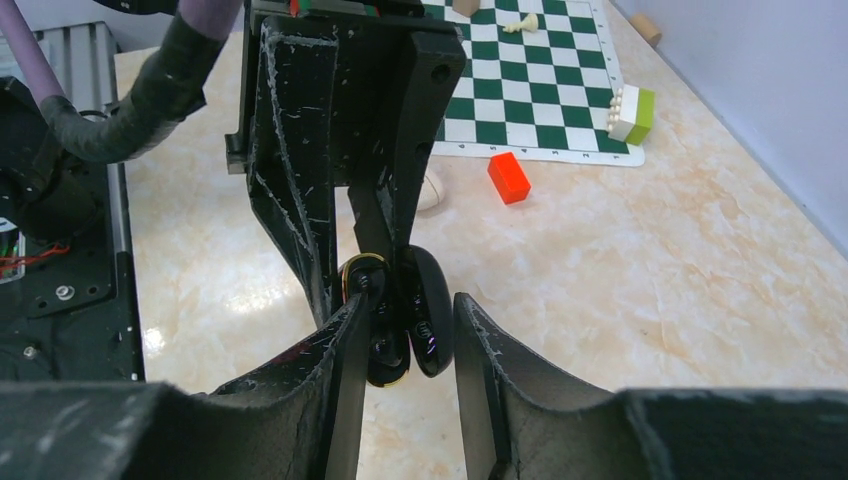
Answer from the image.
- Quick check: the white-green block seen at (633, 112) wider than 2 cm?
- Yep.
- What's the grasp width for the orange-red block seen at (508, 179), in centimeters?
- 3.5 cm
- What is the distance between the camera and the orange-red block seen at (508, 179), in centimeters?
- It's about 46.0 cm away.
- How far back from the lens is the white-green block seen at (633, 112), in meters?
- Estimated at 0.508 m.
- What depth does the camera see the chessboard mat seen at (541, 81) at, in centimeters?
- About 56.8 cm from the camera.
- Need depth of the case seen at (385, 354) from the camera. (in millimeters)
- 163 mm.
